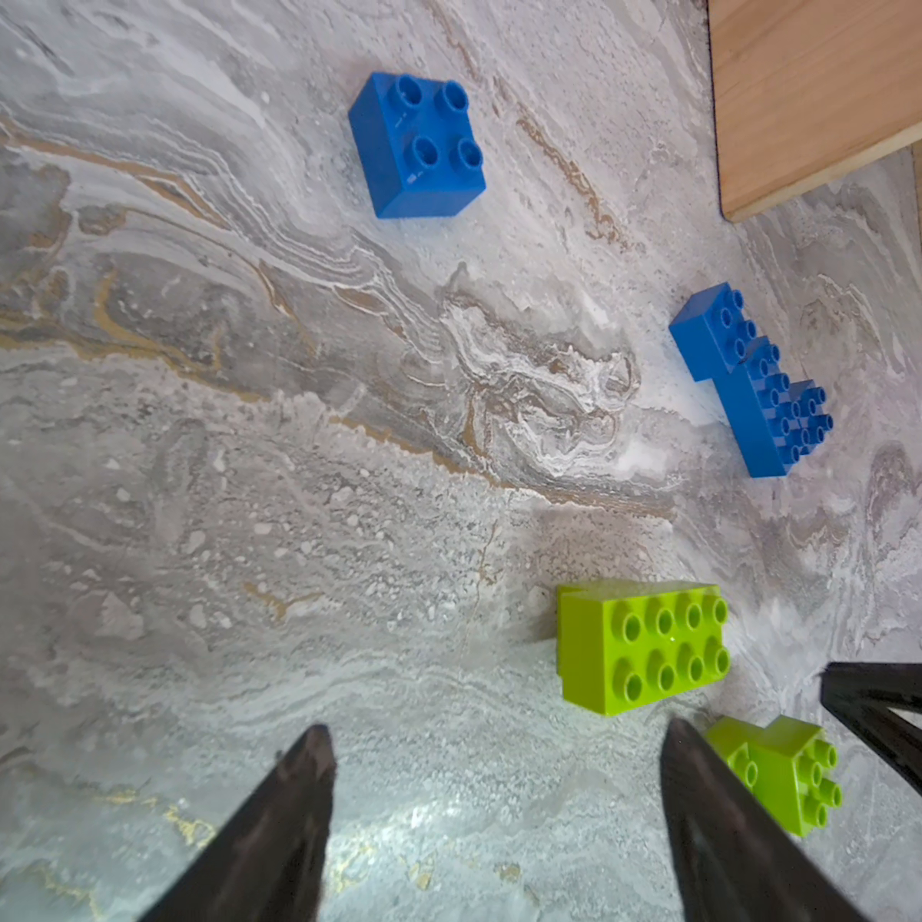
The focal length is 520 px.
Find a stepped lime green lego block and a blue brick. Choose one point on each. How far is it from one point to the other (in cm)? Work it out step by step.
Stepped lime green lego block: at (641, 648), depth ≈ 16.4 cm
Blue brick: at (410, 113), depth ≈ 15.1 cm
Difference across the image ≈ 16.6 cm
Depth difference = 16.4 - 15.1 = 1.3 cm
Distance = √(difference across the image² + depth difference²) = √(16.6² + 1.3²) = 16.7 cm
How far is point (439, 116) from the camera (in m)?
0.158
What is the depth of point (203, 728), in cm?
12.5
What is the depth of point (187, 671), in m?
0.124
